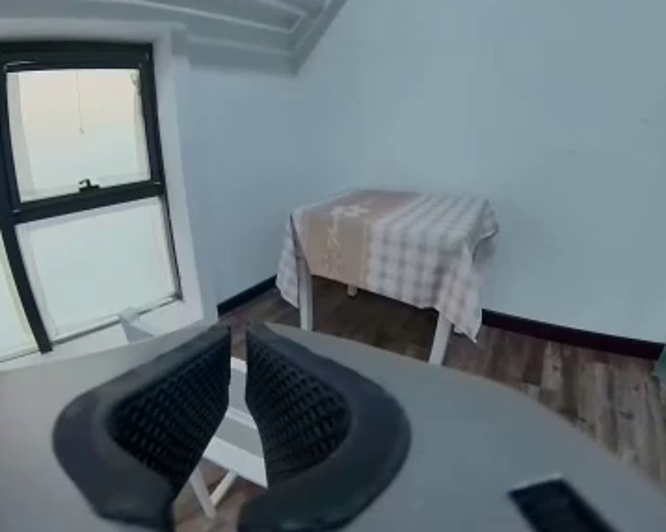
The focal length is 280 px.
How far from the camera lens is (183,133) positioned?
3.877 ft

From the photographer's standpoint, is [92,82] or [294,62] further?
[294,62]

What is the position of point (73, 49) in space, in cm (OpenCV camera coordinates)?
(-124.1, -103.0, 72.2)

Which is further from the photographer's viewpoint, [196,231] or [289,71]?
[289,71]

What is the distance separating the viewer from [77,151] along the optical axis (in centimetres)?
98.8

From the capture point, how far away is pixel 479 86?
1.265 metres

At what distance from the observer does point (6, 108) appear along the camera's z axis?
0.586 meters

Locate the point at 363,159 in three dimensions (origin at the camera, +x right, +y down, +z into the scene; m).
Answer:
(0.220, -0.671, 1.776)

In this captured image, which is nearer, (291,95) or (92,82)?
(92,82)

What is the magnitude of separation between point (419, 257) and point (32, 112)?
1892mm

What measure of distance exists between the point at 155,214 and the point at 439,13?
204.6 centimetres

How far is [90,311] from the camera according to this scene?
1.325 m

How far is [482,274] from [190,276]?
5.494ft

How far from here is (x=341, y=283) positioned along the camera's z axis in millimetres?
2217

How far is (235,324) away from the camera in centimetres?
174.5

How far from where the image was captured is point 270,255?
203.6 cm

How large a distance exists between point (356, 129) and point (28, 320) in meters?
2.245
